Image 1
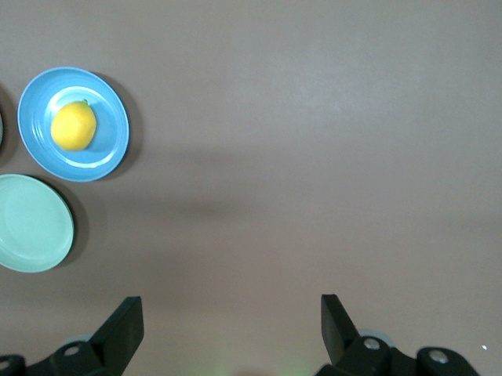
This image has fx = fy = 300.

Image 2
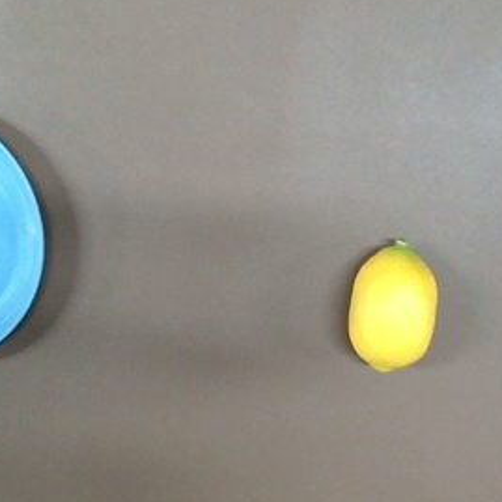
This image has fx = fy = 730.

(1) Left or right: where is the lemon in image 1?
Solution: left
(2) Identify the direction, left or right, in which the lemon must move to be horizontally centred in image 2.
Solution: left
